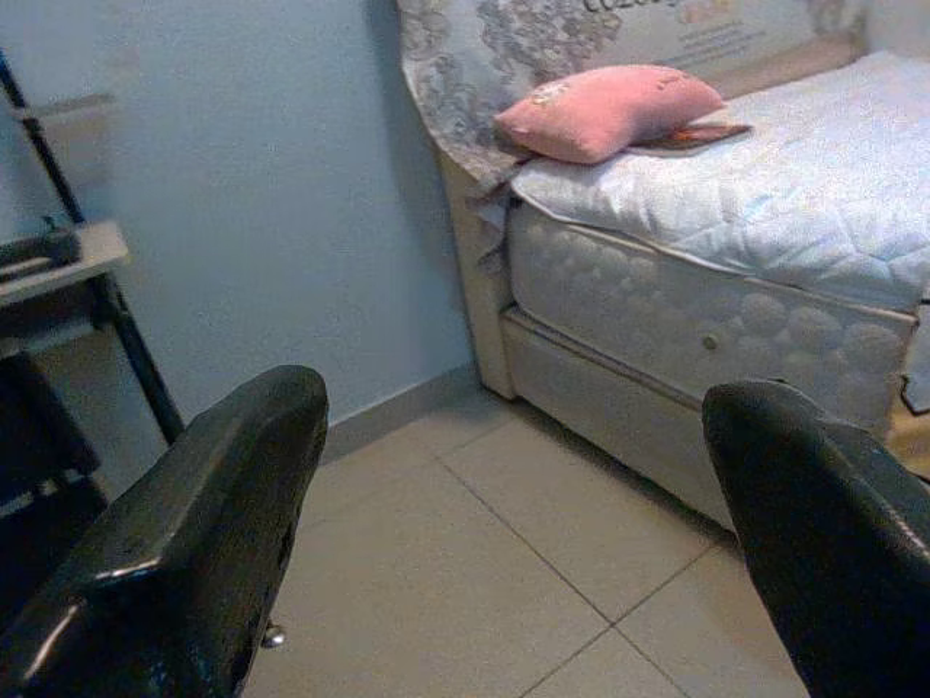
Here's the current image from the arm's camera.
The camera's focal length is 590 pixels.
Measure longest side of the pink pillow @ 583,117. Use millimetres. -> Somewhere around 339 millimetres.
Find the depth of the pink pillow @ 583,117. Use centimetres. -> About 101.2 centimetres from the camera.
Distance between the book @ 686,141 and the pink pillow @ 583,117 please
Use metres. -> Around 0.188 metres, point to point.
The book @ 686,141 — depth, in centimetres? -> Somewhere near 103.0 centimetres.
